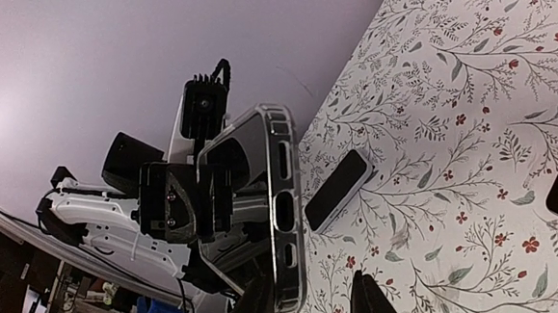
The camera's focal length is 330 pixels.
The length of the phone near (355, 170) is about 14.8 cm.
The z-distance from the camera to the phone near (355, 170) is 51.7 cm.
